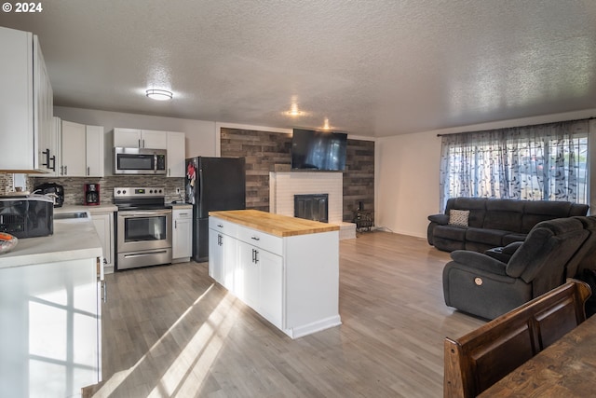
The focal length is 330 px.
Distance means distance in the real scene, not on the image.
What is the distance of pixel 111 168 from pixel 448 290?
16.6 feet

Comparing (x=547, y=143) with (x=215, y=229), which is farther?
(x=547, y=143)

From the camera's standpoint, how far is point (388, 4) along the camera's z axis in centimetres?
203

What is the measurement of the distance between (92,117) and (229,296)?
365cm

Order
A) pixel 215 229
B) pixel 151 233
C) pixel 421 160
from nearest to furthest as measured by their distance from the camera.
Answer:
pixel 215 229
pixel 151 233
pixel 421 160

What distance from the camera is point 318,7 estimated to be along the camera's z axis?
6.81 ft

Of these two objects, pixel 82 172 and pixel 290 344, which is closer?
pixel 290 344

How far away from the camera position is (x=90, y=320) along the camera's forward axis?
2029mm

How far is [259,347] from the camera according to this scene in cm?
268

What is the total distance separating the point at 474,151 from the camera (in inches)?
255

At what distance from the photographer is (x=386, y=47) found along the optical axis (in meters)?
2.69

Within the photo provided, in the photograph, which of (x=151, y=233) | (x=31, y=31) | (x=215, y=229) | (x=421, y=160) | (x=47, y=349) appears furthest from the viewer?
(x=421, y=160)

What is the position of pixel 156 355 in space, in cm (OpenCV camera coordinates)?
(-108, 120, 256)

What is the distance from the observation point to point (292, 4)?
2.03 meters

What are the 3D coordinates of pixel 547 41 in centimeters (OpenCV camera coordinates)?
(194, -122, 260)

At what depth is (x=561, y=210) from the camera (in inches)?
201

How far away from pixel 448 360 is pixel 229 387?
5.69 feet

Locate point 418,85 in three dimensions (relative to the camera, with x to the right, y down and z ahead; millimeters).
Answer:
(1362, -1283, 3779)

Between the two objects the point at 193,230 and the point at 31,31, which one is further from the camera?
the point at 193,230

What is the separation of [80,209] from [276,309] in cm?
323

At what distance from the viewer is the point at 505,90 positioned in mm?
4047

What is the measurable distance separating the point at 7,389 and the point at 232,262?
2.13m

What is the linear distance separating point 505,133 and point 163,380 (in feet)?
21.0
